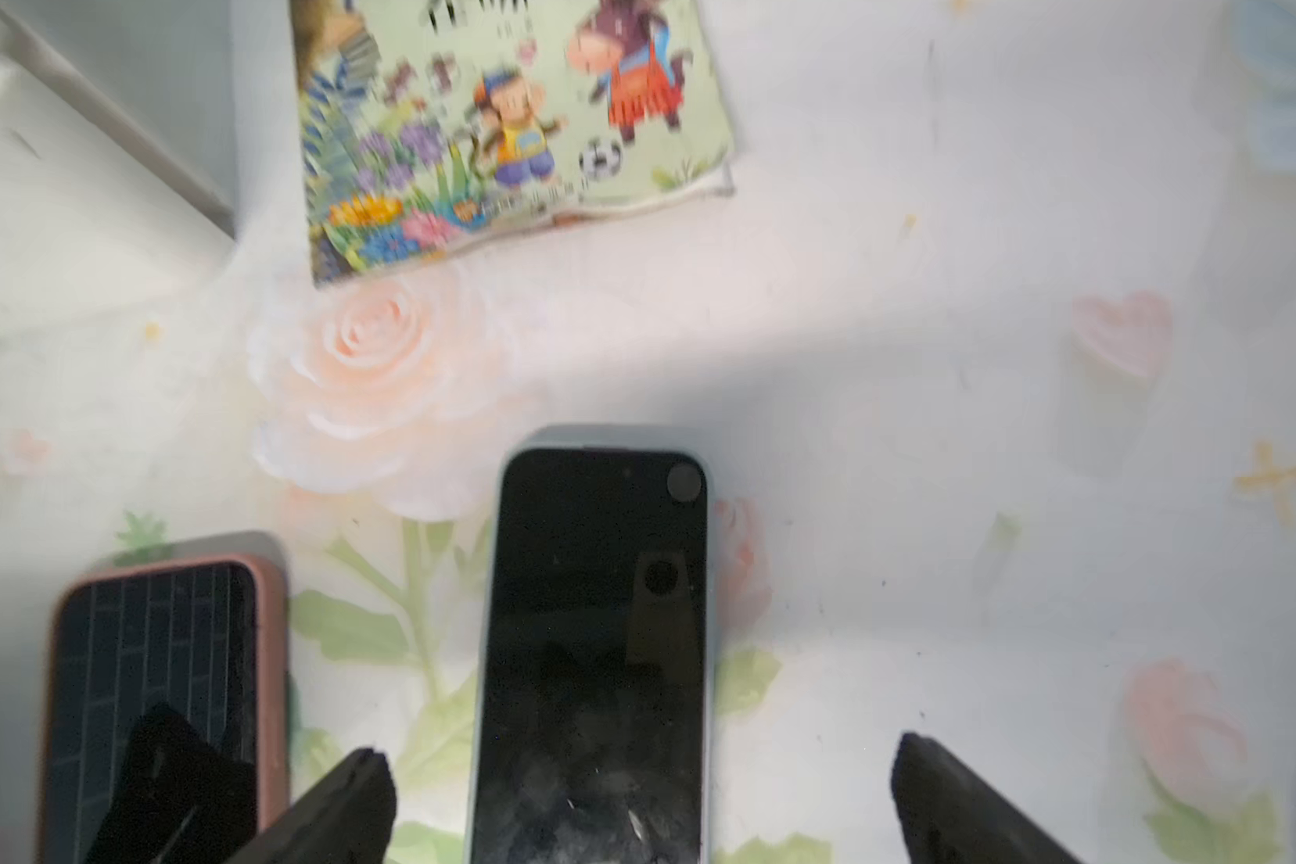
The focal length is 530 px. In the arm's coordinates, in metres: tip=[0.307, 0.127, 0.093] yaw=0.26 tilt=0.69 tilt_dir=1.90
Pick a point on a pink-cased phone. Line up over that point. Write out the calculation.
Pink-cased phone: at (145, 636)
Spot straight below the gripper: (645, 689)
Offset right in the picture: about -0.166 m
Offset up in the picture: about 0.014 m
Picture right, in the arm's axes = (cos(yaw), sin(yaw)) = (cos(0.26), sin(0.26)) = (0.966, 0.257)
Picture up, in the arm's axes = (-sin(yaw), cos(yaw)) = (-0.257, 0.966)
Move = offset right * picture right + offset up * picture up = -0.166 * (0.966, 0.257) + 0.014 * (-0.257, 0.966) = (-0.164, -0.029) m
New position = tip + move = (0.307, 0.127) + (-0.164, -0.029) = (0.143, 0.098) m
Distance to move = sqrt((-0.164)^2 + (-0.029)^2) = 0.167 m
Already lined up (within 0.02 m)? 0.167 >= 0.02, so no
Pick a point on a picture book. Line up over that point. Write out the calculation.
Picture book: at (504, 105)
Spot straight below the gripper: (645, 689)
Offset right in the picture: about -0.058 m
Offset up in the picture: about 0.212 m
Picture right, in the arm's axes = (cos(yaw), sin(yaw)) = (cos(0.26), sin(0.26)) = (0.966, 0.257)
Picture up, in the arm's axes = (-sin(yaw), cos(yaw)) = (-0.257, 0.966)
Move = offset right * picture right + offset up * picture up = -0.058 * (0.966, 0.257) + 0.212 * (-0.257, 0.966) = (-0.111, 0.190) m
New position = tip + move = (0.307, 0.127) + (-0.111, 0.190) = (0.196, 0.317) m
Distance to move = sqrt((-0.111)^2 + 0.190^2) = 0.220 m
Already lined up (within 0.02 m)? 0.220 >= 0.02, so no
